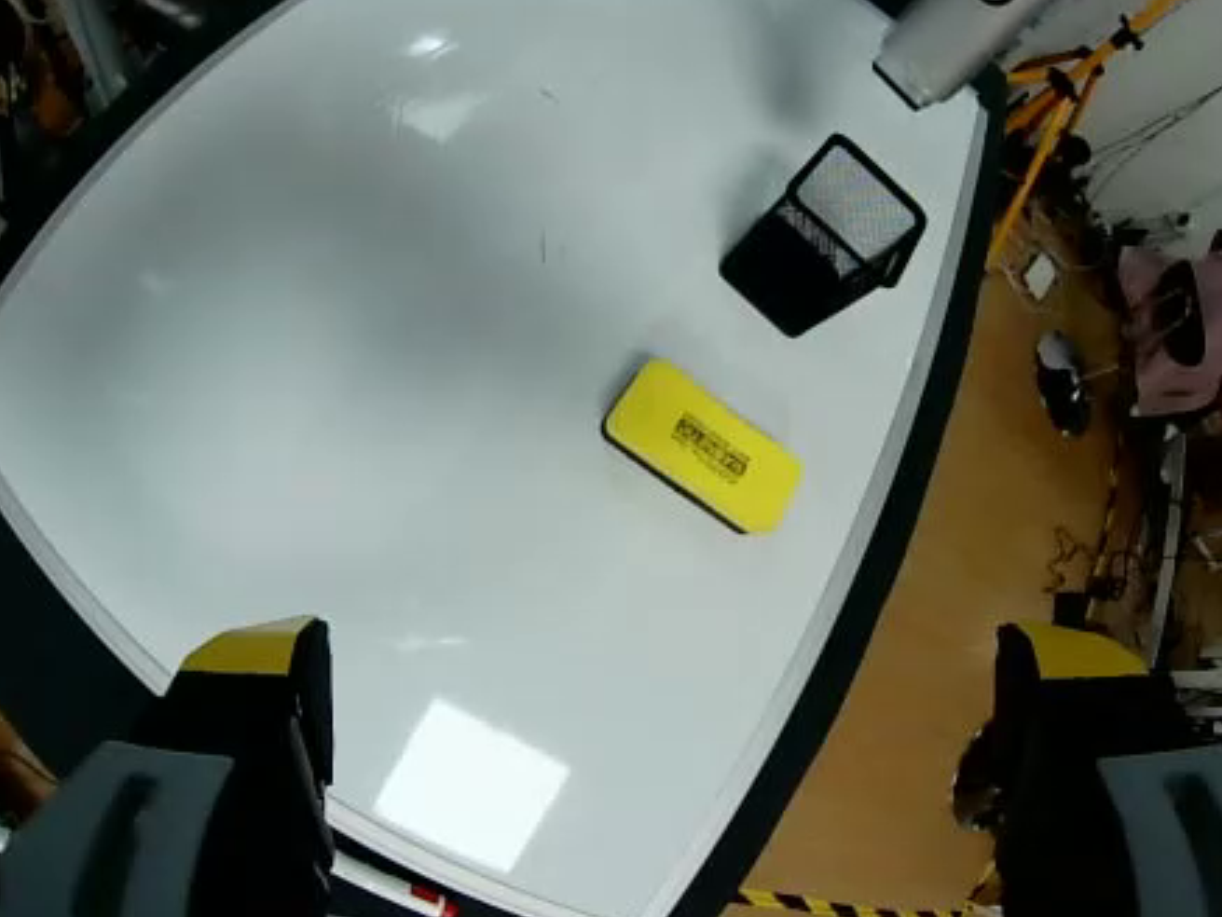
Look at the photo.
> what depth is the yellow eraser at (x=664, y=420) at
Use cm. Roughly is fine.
31 centimeters.
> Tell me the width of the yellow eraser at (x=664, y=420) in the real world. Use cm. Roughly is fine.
5 centimeters.
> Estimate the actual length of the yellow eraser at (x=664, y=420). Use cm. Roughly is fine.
11 centimeters.
